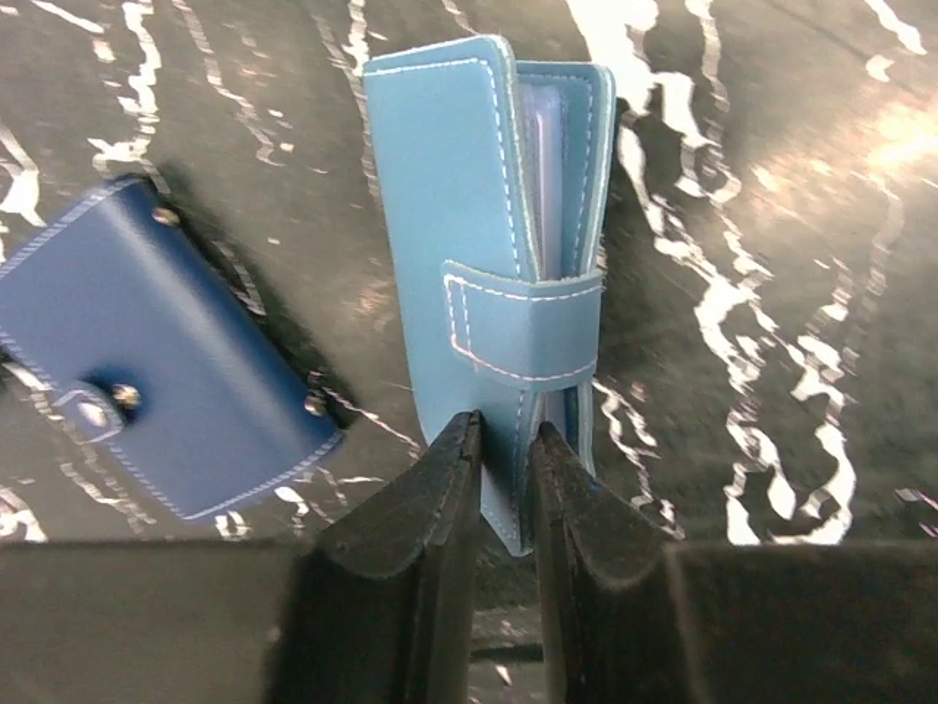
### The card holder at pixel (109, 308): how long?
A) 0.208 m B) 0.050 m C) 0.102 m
C)

